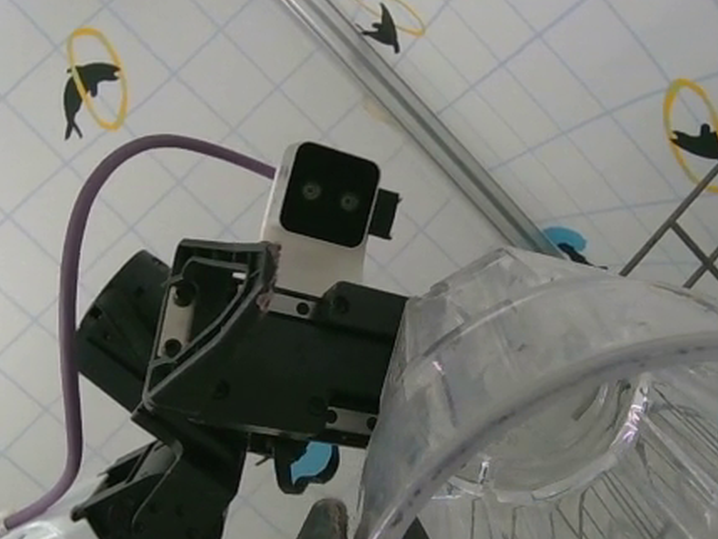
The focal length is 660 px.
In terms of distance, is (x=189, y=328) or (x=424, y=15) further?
(x=424, y=15)

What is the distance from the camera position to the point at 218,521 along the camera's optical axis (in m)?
0.325

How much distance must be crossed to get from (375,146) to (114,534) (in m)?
0.566

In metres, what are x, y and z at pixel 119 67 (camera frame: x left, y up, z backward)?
(0.267, 0.225, -0.731)

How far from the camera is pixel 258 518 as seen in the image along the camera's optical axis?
0.756m

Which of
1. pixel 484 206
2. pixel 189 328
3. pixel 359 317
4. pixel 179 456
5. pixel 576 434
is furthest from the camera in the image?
pixel 484 206

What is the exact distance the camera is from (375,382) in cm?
26.8

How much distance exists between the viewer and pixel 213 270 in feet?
0.808

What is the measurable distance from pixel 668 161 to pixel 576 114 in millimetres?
89

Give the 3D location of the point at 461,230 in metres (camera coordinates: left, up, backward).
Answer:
(-0.126, 0.048, -0.815)

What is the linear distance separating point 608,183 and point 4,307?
63.8 cm

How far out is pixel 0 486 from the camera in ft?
2.292

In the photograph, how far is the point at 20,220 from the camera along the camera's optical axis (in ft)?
2.323

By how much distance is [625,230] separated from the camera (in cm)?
65.8

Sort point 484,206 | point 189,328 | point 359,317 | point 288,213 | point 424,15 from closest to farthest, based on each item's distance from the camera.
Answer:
point 189,328 → point 359,317 → point 288,213 → point 424,15 → point 484,206

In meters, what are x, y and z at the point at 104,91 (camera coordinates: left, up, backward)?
(0.283, 0.198, -0.728)

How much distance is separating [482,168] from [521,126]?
0.132 meters

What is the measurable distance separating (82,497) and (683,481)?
0.311 meters

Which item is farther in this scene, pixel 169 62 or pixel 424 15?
pixel 169 62

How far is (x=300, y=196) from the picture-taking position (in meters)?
0.292

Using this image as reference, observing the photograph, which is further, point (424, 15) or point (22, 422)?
point (22, 422)

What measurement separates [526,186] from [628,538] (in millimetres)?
630

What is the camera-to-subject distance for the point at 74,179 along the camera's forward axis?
72.1 centimetres
